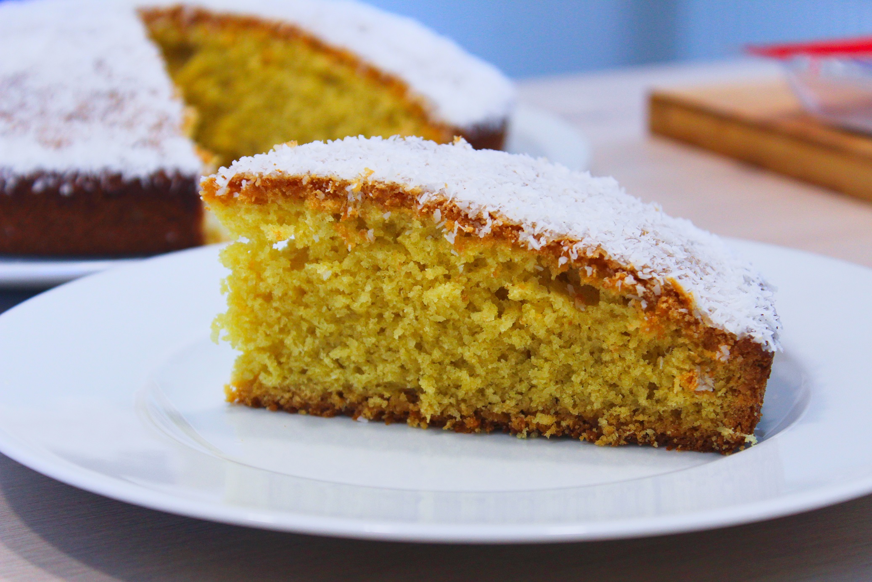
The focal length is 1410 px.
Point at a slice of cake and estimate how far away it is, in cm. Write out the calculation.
Location: (485, 299)
Endpoints: (223, 251), (772, 352)
Size in the image = sqrt((772 - 223)^2 + (352 - 251)^2) = 558 px
True size ≈ 11.5 cm
Depth = focal length * true size / size in the image = 1410 * 11.5 / 558 = 29.1 cm
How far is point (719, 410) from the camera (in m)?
0.278
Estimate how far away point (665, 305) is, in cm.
27.0
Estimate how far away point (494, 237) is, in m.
0.279
